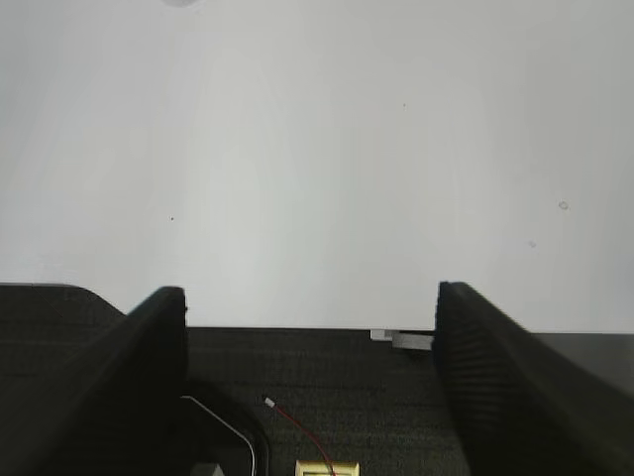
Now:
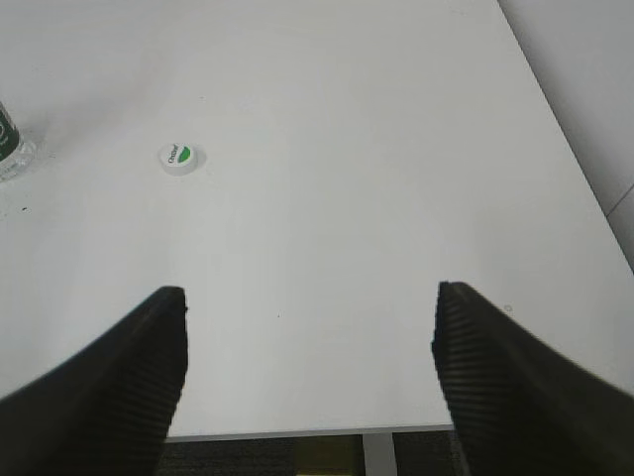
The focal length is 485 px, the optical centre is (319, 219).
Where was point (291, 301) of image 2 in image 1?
[317, 180]
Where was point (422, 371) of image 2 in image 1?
[459, 271]
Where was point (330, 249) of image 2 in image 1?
[368, 116]
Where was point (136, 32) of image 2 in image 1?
out of view
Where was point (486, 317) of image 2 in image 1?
on the gripper
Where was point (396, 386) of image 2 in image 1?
[428, 285]
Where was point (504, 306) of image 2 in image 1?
[568, 202]
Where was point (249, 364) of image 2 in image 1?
[266, 250]
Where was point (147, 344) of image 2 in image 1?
on the gripper
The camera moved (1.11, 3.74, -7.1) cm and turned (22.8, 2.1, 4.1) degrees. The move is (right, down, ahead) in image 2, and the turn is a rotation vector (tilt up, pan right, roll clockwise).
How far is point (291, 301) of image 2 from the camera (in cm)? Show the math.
Same point in image 1: (317, 180)
Lens distortion: small
Corrected for the turn = (317, 180) rotated by (-22.8, -2.1, -4.1) degrees = (303, 379)
Shift in y = 379 - 301 = 78 px
Pixels from centre = 379 - 219 = 160 px
Depth = (focal length · move down - pixels from centre · move ahead) / shift = (485 · 3.74 - 160 · (-7.1)) / 78 = (1813.9 - (-1136)) / 78 = 2949.9 / 78 = 37.8 cm
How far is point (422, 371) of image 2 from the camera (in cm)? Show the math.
Same point in image 1: (459, 271)
Lens distortion: small
Corrected for the turn = (459, 271) rotated by (-22.8, -2.1, -4.1) degrees = (468, 473)
Shift in y = 473 - 371 = 102 px
Pixels from centre = 473 - 219 = 254 px
Depth = (focal length · move down - pixels from centre · move ahead) / shift = (485 · 3.74 - 254 · (-7.1)) / 102 = (1813.9 - (-1803.4)) / 102 = 3617.3 / 102 = 35.5 cm
